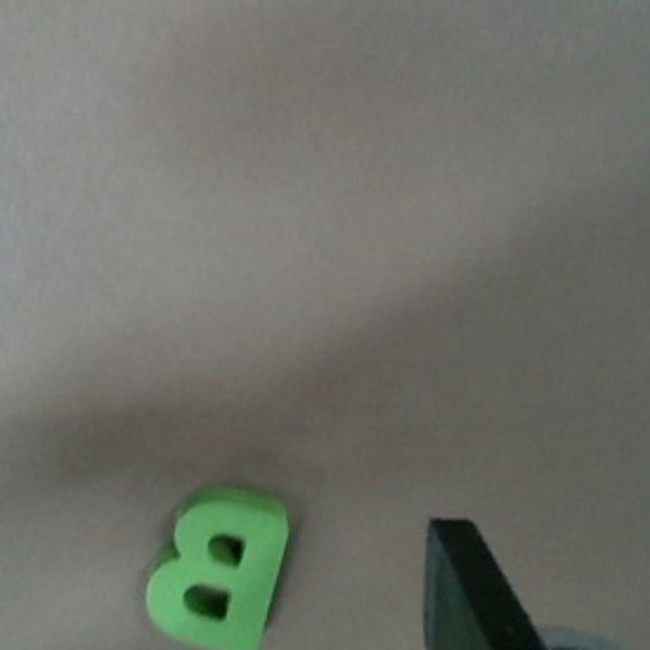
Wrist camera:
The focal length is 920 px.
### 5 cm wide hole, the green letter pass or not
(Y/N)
Y

